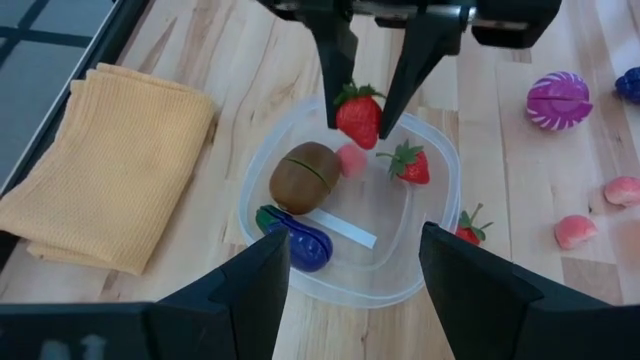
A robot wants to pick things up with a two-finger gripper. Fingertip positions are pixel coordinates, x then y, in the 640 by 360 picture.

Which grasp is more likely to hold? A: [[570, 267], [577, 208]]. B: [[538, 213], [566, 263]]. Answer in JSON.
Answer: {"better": "A", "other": "slips"}

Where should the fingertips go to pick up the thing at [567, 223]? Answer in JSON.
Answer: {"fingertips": [[552, 209], [584, 257]]}

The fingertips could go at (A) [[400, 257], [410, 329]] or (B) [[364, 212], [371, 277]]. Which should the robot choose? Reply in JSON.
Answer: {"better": "A", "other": "misses"}

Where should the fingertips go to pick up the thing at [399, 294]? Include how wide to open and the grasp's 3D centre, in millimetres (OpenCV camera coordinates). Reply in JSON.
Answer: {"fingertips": [[355, 280], [355, 325]], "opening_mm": 34, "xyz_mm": [26, 94, 256]}

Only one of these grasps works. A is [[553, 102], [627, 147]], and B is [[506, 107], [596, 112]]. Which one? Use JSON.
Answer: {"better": "B", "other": "finger_hits_object"}

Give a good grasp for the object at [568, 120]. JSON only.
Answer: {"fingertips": [[517, 86], [584, 133]]}

